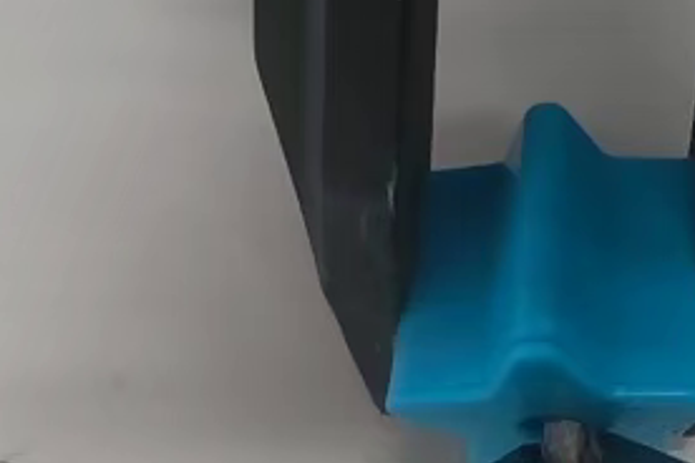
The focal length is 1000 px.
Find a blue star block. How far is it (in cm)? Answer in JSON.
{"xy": [562, 293], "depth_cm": 8.9}
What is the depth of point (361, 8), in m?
0.08
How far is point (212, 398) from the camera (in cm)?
11.8
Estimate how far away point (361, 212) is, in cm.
9.2
